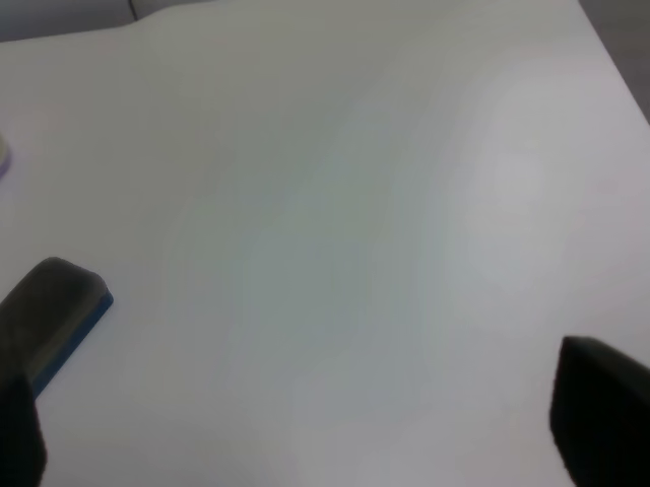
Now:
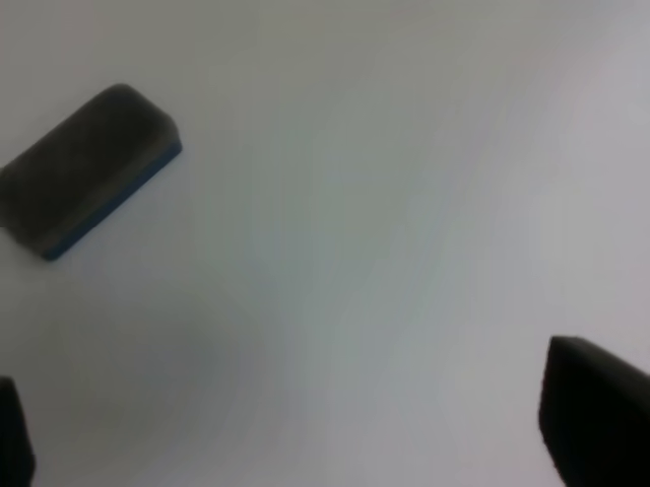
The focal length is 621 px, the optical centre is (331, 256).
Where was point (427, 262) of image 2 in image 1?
[352, 340]
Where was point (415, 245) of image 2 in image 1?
[338, 327]
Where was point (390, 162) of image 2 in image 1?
[301, 264]
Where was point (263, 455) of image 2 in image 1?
out of view
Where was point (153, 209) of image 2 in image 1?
[95, 358]
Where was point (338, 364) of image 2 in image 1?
[291, 454]
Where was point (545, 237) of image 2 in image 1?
[450, 292]
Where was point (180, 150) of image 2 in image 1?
[111, 301]
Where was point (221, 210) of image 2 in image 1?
[158, 343]
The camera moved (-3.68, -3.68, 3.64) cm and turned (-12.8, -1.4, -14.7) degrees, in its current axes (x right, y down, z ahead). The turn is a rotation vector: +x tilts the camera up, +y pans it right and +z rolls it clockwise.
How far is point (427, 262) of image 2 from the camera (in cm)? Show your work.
Same point in image 1: (352, 340)
Lens distortion: small
Corrected for the turn = (352, 340) rotated by (12.8, 1.4, 14.7) degrees = (363, 207)
Shift in x = 363 - 427 = -64 px
Pixels from centre = 363 - 331 = 32 px
Depth = (focal length × move right - pixels from centre × move ahead) / shift = (621 × (-3.68) - 32 × 3.64) / (-64) = (-2285.28 - 116.48) / (-64) = -2401.76 / (-64) = 37.5 cm
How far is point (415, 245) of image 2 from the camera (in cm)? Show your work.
Same point in image 1: (338, 327)
Lens distortion: small
Corrected for the turn = (338, 327) rotated by (12.8, 1.4, 14.7) degrees = (353, 191)
Shift in x = 353 - 415 = -62 px
Pixels from centre = 353 - 331 = 22 px
Depth = (focal length × move right - pixels from centre × move ahead) / shift = (621 × (-3.68) - 22 × 3.64) / (-62) = (-2285.28 - 80.08) / (-62) = -2365.36 / (-62) = 38.2 cm
